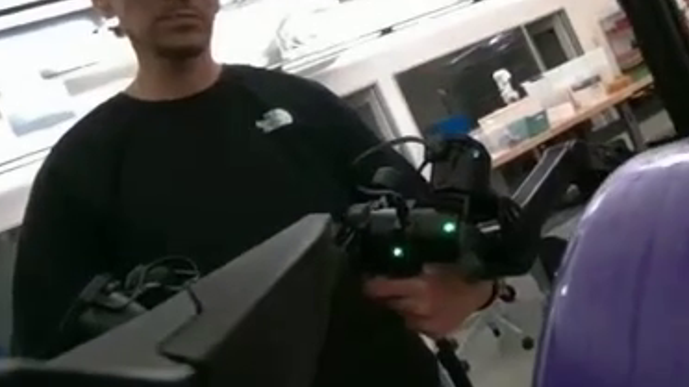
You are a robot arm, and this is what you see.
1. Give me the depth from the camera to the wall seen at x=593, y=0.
453.7 cm
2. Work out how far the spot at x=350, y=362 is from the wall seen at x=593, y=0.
456.6 cm
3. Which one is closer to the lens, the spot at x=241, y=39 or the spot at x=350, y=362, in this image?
the spot at x=350, y=362
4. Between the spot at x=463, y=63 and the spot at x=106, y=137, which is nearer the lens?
the spot at x=106, y=137
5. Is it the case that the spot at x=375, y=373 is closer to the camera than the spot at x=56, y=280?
no
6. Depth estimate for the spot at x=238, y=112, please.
85.5 cm
